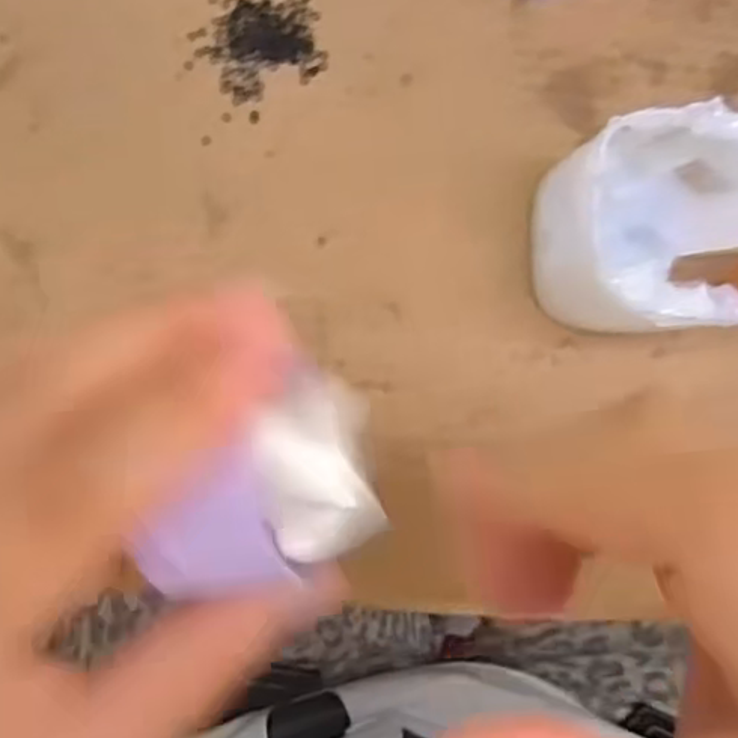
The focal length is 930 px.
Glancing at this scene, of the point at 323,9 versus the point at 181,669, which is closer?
the point at 181,669

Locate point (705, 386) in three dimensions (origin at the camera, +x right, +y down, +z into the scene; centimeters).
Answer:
(11.8, 0.5, 34.0)

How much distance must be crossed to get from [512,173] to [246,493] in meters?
0.203

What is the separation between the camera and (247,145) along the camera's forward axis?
12.63 inches

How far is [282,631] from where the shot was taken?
0.603 ft

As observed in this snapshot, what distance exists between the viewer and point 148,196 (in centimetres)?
31.5

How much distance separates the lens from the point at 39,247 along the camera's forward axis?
309mm

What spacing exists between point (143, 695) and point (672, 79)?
0.279m

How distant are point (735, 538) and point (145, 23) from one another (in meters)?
0.275

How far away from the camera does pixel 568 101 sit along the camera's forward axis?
0.332 meters

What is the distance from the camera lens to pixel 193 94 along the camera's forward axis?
1.044ft

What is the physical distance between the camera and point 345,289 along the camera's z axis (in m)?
0.325

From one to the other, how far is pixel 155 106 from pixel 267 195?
0.050 meters

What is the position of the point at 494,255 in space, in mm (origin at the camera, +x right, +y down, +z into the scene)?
(43, -41, 329)

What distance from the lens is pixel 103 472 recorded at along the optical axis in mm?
152

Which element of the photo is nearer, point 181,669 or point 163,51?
point 181,669

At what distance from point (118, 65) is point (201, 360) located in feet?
0.661

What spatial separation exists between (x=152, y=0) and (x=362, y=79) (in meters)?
0.079

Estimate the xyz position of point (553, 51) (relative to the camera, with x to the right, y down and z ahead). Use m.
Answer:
(0.065, -0.115, 0.332)

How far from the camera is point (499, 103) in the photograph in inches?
12.86
